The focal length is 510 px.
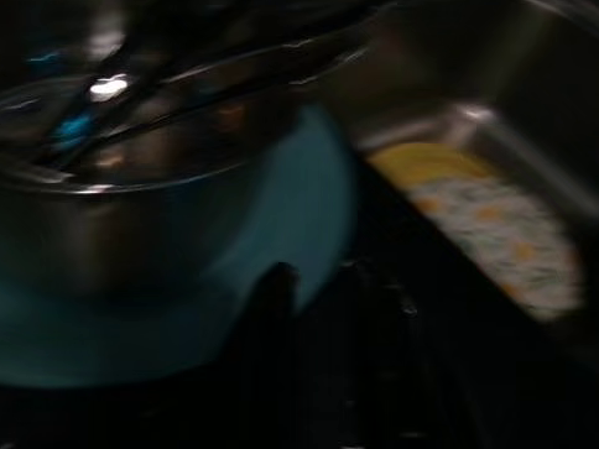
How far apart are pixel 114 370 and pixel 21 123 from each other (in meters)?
0.109

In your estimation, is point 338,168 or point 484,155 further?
point 484,155

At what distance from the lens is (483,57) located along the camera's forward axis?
537mm

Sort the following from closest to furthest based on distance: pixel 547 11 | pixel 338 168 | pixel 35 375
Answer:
1. pixel 35 375
2. pixel 338 168
3. pixel 547 11

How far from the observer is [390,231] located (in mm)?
252

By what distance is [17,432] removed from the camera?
0.494ft

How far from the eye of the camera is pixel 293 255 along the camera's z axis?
0.214 metres

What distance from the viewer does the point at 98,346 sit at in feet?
0.548

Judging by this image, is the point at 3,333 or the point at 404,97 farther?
the point at 404,97

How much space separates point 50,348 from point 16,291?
2.8 centimetres

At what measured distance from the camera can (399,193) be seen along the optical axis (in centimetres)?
27.7

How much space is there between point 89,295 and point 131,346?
28mm

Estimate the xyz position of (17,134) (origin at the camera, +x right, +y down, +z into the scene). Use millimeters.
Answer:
(-114, -36, 198)

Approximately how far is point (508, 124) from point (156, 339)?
1.642 ft

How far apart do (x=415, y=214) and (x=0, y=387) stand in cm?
20.1

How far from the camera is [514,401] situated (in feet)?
0.662

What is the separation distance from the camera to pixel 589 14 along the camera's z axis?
47.7 cm

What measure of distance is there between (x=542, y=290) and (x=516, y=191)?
140 mm

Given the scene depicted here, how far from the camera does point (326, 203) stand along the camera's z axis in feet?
0.776

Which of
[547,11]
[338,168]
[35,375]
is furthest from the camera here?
[547,11]

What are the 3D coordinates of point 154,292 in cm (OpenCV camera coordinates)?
(-5.4, 2.5, 18.4)

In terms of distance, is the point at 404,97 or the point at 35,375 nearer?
the point at 35,375

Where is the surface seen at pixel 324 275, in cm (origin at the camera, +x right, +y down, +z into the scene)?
(1.1, 2.1, 21.2)
